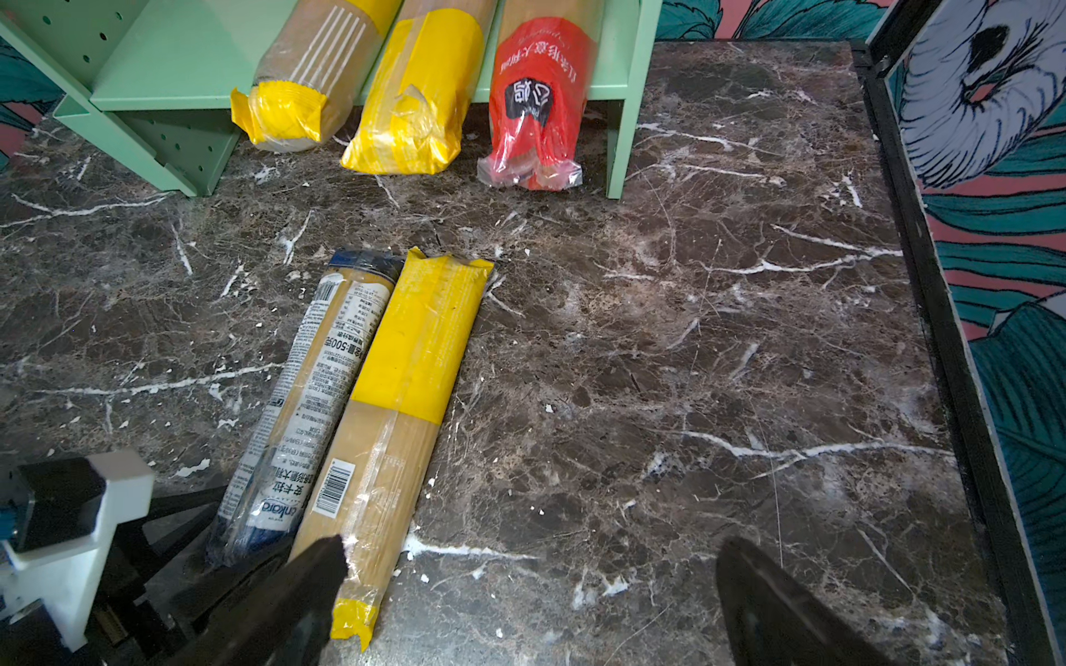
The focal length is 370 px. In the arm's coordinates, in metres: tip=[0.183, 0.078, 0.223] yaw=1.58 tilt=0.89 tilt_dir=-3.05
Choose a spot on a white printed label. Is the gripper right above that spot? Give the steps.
White printed label: at (322, 392)
Spot straight below the gripper: (554, 533)
Error right in the picture ≈ -0.193 m
Error up in the picture ≈ 0.105 m
Picture right, in the arm's axes = (cos(yaw), sin(yaw)) = (cos(1.58), sin(1.58)) = (-0.009, 1.000)
Picture up, in the arm's axes = (-sin(yaw), cos(yaw)) = (-1.000, -0.009)
Move = error right * picture right + error up * picture up = -0.193 * (-0.009, 1.000) + 0.105 * (-1.000, -0.009) = (-0.103, -0.194) m
Goal = tip + move = (0.183, 0.078) + (-0.103, -0.194) = (0.080, -0.116) m
Length of the move = sqrt((-0.103)^2 + (-0.194)^2) = 0.220 m
Lined up (within 0.02 m)? 0.220 >= 0.02, so no
